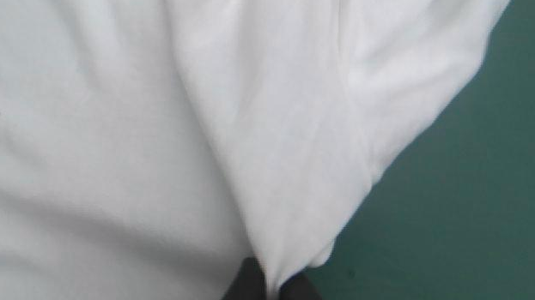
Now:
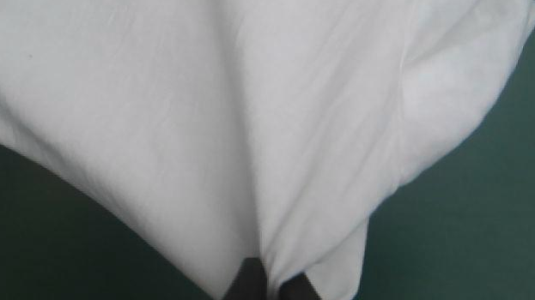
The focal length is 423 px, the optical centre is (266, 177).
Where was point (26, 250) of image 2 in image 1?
out of view
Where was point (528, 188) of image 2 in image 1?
[408, 281]
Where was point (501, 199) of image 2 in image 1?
[387, 293]
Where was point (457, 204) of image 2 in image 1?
out of view
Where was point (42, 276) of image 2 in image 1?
out of view
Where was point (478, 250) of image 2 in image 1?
out of view
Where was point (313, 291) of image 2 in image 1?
on the gripper
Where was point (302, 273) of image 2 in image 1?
on the gripper
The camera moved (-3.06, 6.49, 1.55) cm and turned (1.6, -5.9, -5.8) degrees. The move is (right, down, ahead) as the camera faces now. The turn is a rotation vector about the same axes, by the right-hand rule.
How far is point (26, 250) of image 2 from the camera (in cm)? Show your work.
In image 1: out of view, so can't triangulate
Estimated depth ≈ 23.0 cm
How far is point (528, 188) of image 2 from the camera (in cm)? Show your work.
In image 1: (408, 281)
Lens distortion: small
Corrected for the turn = (408, 281) rotated by (-1.6, 5.9, 5.8) degrees = (447, 315)
Disparity in y = 315 - 188 = 127 px
Pixels from centre = 315 - 177 = 138 px
Depth = (focal length × move down - pixels from centre × move ahead) / disparity = (423 × 6.49 - 138 × 1.55) / 127 = (2745.27 - 213.9) / 127 = 2531.37 / 127 = 19.9 cm
